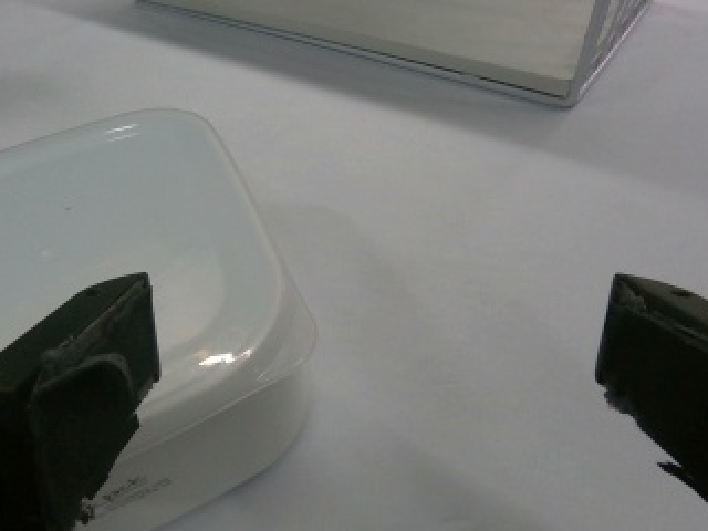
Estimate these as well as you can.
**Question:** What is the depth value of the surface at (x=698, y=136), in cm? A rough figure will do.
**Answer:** 24

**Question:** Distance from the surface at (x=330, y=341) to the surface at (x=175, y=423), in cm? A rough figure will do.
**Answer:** 6

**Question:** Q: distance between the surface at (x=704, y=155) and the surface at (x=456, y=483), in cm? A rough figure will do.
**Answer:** 20

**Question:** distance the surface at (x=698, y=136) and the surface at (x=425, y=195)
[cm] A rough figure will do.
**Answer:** 14

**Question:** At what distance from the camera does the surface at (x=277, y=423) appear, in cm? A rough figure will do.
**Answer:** 16

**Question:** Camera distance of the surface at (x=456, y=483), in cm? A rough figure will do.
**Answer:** 15

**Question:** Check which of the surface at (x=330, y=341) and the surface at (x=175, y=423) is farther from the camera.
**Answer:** surface at (x=330, y=341)

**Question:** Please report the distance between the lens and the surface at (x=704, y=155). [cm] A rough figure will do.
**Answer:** 23

